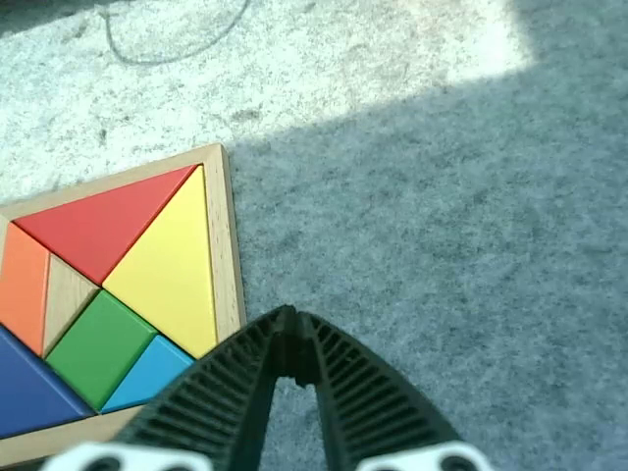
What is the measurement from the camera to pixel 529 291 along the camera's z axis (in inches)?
6.15

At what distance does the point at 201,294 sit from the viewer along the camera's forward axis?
175mm

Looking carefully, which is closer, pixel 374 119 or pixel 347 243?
pixel 347 243

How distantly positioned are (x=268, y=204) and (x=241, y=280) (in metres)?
0.04

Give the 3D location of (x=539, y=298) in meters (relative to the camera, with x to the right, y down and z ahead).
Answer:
(0.075, 0.022, 0.155)

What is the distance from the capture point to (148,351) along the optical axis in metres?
0.17

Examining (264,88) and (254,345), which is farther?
(264,88)

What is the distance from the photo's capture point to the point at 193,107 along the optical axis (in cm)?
23.3

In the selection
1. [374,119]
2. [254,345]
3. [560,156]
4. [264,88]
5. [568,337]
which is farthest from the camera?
[264,88]

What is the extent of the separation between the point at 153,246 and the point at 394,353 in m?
0.11

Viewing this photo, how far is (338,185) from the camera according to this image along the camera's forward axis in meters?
0.19

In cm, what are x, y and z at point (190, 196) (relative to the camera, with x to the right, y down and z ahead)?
(-6.0, -1.8, 19.7)

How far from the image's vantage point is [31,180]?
0.774ft

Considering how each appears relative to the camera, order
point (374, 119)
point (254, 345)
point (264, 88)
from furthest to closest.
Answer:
point (264, 88), point (374, 119), point (254, 345)

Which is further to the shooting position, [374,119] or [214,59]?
[214,59]

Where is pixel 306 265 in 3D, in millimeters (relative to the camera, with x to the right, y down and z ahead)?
(-7, 12, 180)

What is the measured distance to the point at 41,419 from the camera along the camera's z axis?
0.554 ft

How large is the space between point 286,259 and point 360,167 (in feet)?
0.17

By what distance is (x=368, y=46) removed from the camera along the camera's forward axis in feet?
0.73

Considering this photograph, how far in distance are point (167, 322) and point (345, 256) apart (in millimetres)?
75

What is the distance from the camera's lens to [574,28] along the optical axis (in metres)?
0.20

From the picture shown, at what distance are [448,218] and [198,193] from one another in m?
0.11

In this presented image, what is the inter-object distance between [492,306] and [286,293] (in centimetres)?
7.7
